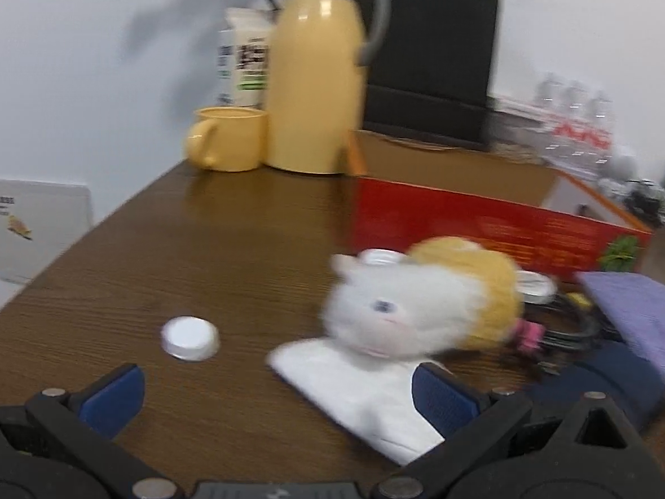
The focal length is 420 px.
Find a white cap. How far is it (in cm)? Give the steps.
Pixel: (192, 340)
Edge pixels: (162, 338), (218, 338)
Size in pixels = 218 − 162 = 56 px
Physical size ≈ 3.3 cm
Distance from the camera = focal length × physical size ÷ size in pixels = 420 × 3.3 ÷ 56 = 24.8 cm
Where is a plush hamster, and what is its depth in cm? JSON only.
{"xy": [458, 299], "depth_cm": 21.0}
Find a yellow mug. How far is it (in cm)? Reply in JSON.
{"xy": [226, 139], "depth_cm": 53.7}
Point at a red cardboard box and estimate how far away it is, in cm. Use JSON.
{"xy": [558, 228], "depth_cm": 32.2}
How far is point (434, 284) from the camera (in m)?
0.21
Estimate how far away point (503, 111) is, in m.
0.57
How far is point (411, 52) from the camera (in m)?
0.61
